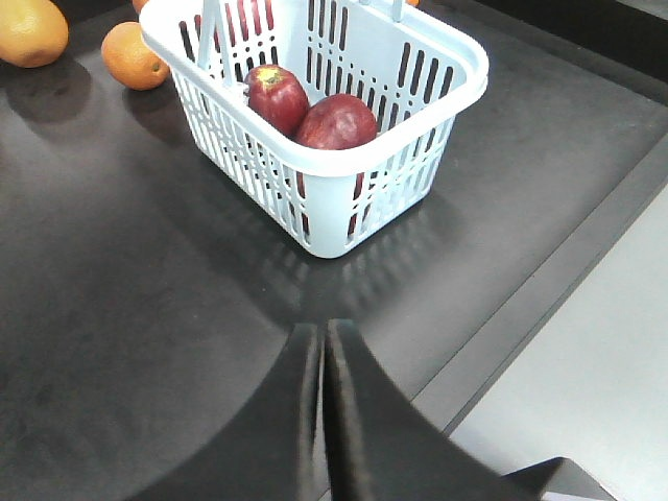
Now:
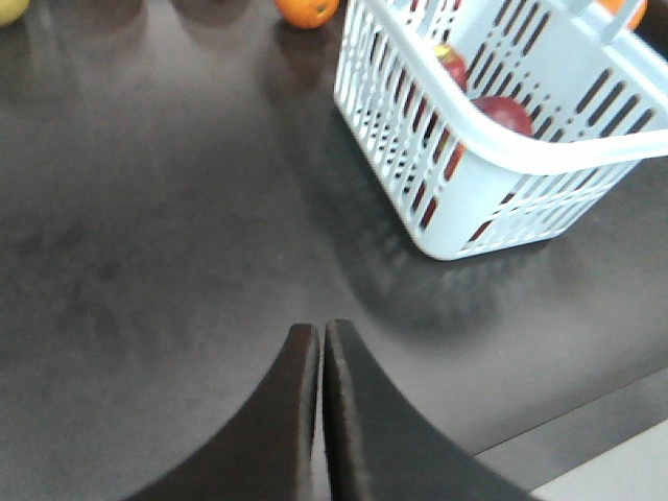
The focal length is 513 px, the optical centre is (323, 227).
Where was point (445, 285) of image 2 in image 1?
[346, 278]
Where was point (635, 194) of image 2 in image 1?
[485, 127]
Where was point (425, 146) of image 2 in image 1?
[277, 174]
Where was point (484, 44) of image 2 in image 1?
[309, 48]
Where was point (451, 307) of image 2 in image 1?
[357, 296]
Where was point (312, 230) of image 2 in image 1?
[217, 278]
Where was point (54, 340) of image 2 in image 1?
[18, 479]
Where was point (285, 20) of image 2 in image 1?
[129, 87]
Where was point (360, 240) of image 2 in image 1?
[262, 269]
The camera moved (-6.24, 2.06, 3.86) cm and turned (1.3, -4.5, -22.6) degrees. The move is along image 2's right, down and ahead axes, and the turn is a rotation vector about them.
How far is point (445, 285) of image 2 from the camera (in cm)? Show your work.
In image 1: (346, 278)
Lens distortion: small
With the camera's turn undone = (346, 278) rotated by (-1.3, 4.5, 22.6) degrees = (362, 303)
Shift in x = 362 − 445 = -83 px
Pixels from centre = 362 − 323 = 39 px
Depth = (focal length × move right − pixels from centre × move ahead) / shift = (513 × (-6.24) − 39 × 3.86) / (-83) = (-3201.12 − 150.54) / (-83) = -3351.66 / (-83) = 40.4 cm
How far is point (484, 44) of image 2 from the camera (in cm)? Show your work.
In image 1: (309, 48)
Lens distortion: small
With the camera's turn undone = (309, 48) rotated by (-1.3, 4.5, 22.6) degrees = (416, 76)
Shift in x = 416 − 484 = -68 px
Pixels from centre = 416 − 323 = 93 px
Depth = (focal length × move right − pixels from centre × move ahead) / shift = (513 × (-6.24) − 93 × 3.86) / (-68) = (-3201.12 − 358.98) / (-68) = -3560.1 / (-68) = 52.4 cm
